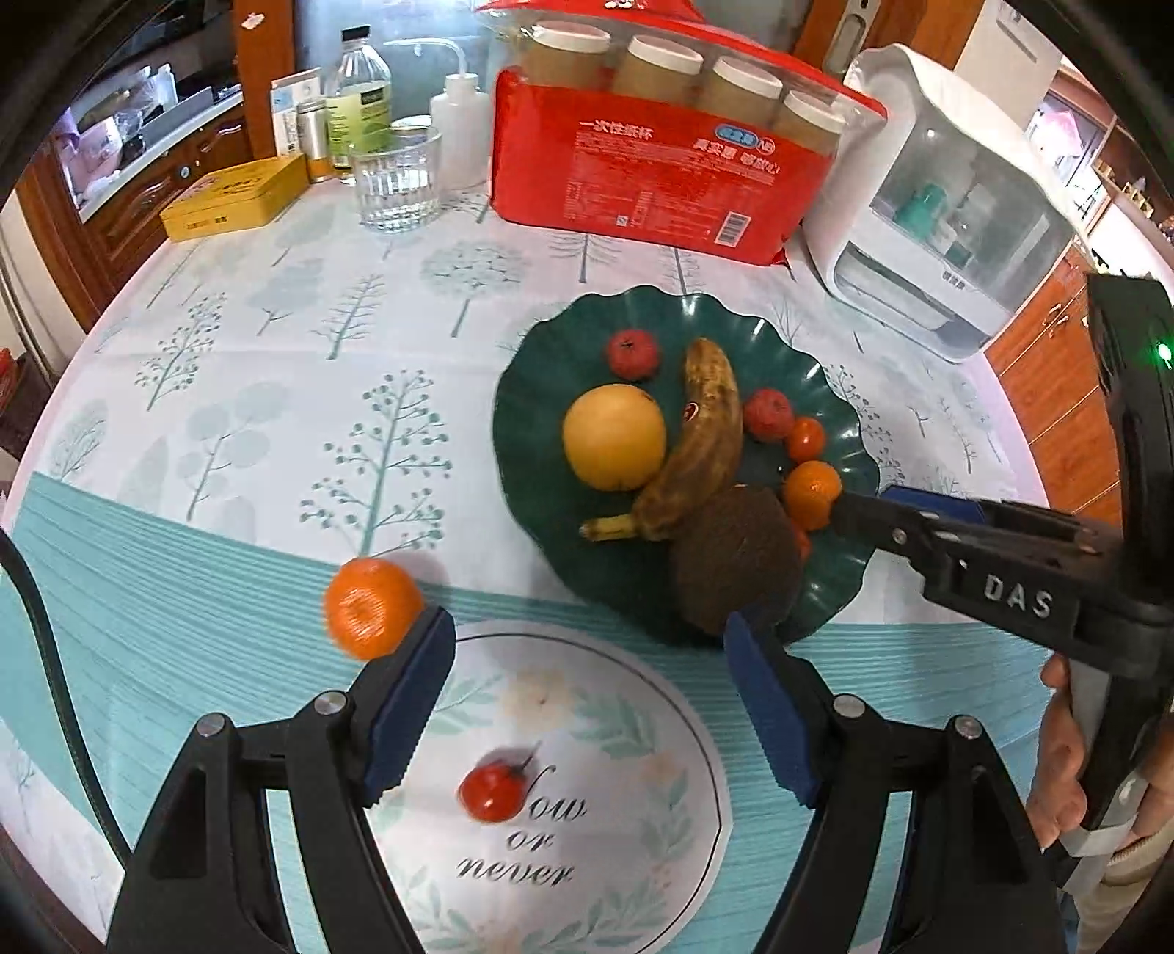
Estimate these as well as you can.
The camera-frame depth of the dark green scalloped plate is 23 centimeters.
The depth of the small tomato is 15 centimeters.
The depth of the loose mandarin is 16 centimeters.
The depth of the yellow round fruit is 21 centimeters.
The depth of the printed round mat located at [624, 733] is 19 centimeters.
